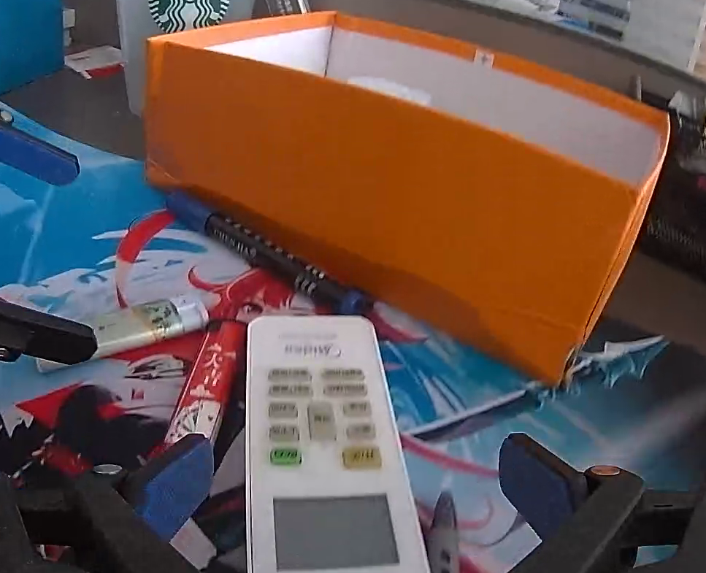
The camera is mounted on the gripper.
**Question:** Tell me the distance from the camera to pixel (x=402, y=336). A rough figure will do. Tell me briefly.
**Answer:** Estimated at 264 millimeters.

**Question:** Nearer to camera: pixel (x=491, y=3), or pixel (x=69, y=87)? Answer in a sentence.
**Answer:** Pixel (x=491, y=3) is nearer.

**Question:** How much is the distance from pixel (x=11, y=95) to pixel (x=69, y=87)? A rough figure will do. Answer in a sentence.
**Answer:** I get 77 millimeters.

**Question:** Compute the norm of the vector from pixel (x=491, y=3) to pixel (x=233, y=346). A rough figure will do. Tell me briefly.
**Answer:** Best guess: 416 millimeters.

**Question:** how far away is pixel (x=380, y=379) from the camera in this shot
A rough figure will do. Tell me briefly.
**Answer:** Roughly 214 millimeters from the viewpoint.

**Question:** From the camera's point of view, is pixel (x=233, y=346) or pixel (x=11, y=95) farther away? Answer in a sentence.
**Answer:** Pixel (x=11, y=95) is farther.

